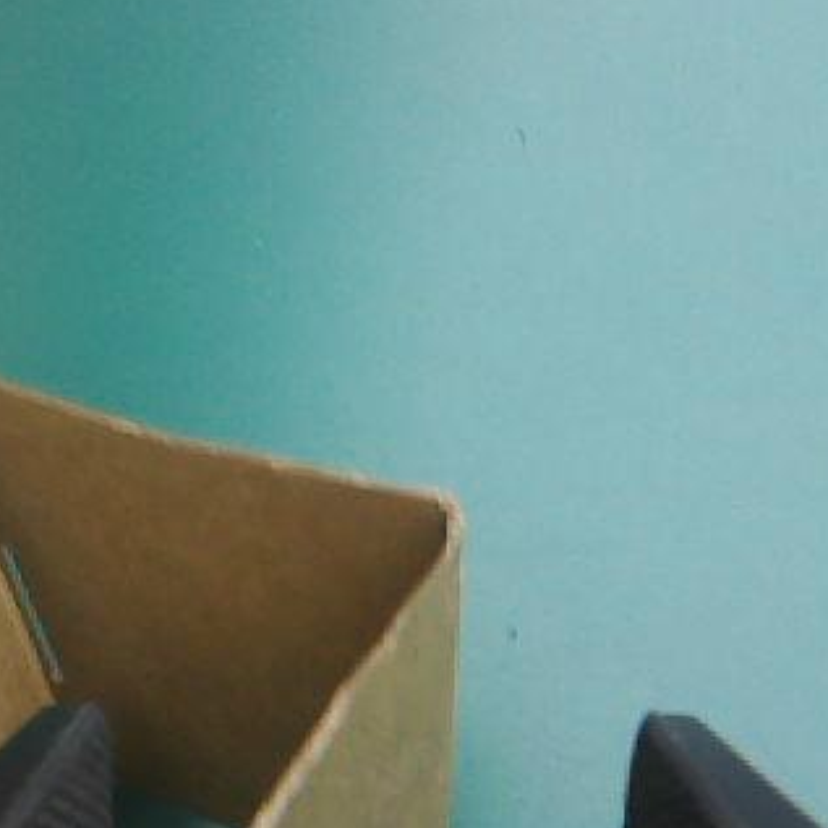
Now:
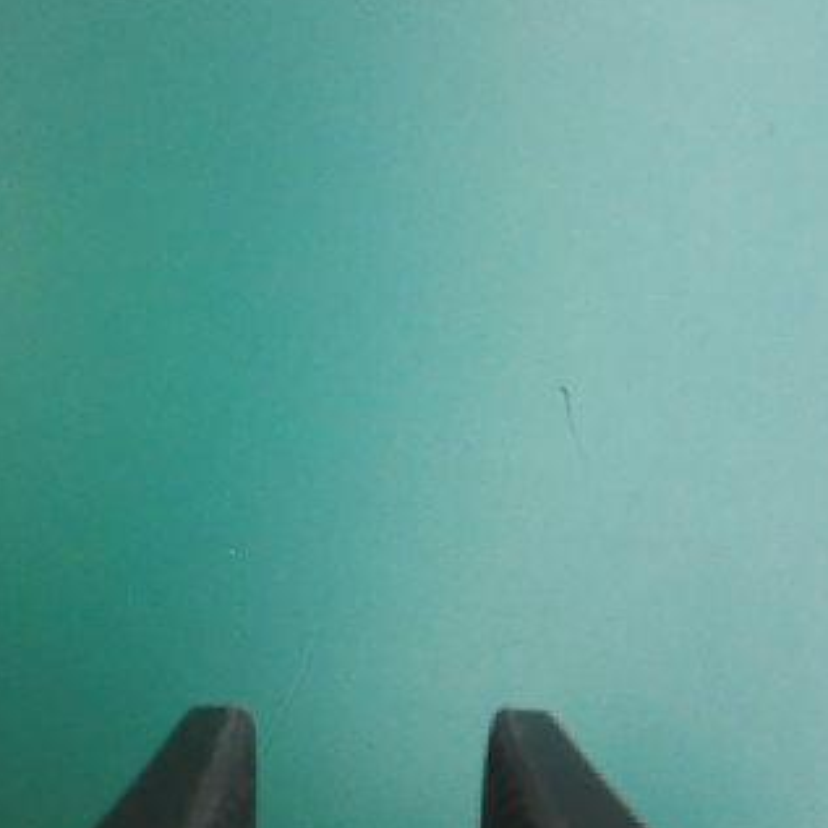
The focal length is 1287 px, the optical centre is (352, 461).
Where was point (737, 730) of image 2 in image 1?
[644, 363]
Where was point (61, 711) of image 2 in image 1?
[107, 361]
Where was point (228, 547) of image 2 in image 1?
[248, 243]
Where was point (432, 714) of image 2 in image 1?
[411, 358]
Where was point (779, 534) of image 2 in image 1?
[677, 230]
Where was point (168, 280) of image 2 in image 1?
[201, 52]
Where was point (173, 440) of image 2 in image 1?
[204, 166]
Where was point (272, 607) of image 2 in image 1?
[284, 285]
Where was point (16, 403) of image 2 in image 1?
[72, 138]
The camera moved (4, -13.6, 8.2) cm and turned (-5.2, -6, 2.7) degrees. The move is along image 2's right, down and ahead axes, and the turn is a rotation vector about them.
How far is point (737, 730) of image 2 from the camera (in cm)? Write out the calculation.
Match in image 1: (644, 363)
Lens distortion: small
Without the rotation = (644, 363) rotated by (5.2, 6, -2.7) degrees = (786, 222)
Parallax in y = 222 − 730 = -508 px
Pixels from centre = 222 − 461 = -239 px
Depth = (focal length × move down − pixels from centre × move ahead) / parallax = (1287 × (-13.6) − (-239) × 8.2) / (-508) = (-17503.2 − (-1959.8)) / (-508) = -15543.4 / (-508) = 30.6 cm
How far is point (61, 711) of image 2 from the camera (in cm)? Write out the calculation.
Match in image 1: (107, 361)
Lens distortion: small
Without the rotation = (107, 361) rotated by (5.2, 6, -2.7) degrees = (235, 253)
Parallax in y = 253 − 711 = -458 px
Pixels from centre = 253 − 461 = -208 px
Depth = (focal length × move down − pixels from centre × move ahead) / parallax = (1287 × (-13.6) − (-208) × 8.2) / (-458) = (-17503.2 − (-1705.6)) / (-458) = -15797.6 / (-458) = 34.5 cm
